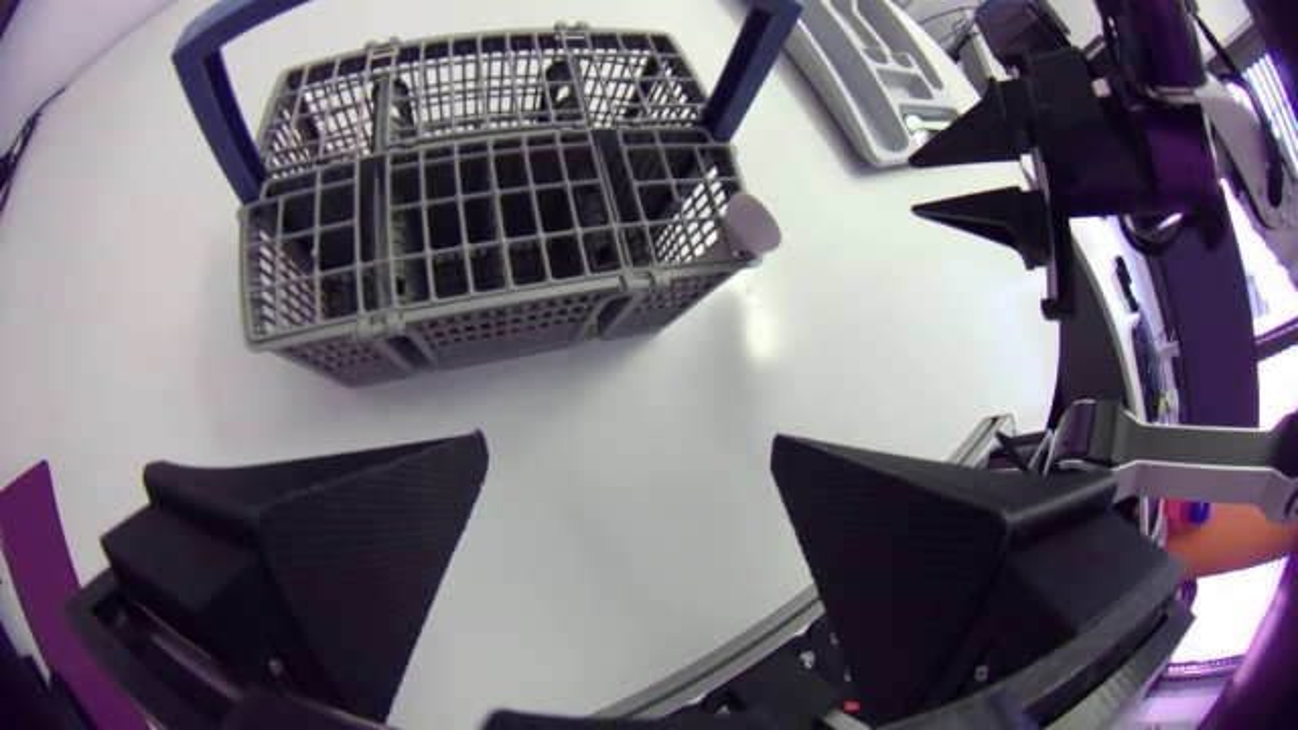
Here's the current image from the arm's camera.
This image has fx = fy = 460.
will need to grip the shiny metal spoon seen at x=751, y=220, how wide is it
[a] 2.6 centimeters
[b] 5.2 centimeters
[a] 2.6 centimeters
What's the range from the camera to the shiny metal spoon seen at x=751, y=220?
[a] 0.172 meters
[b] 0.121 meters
[a] 0.172 meters
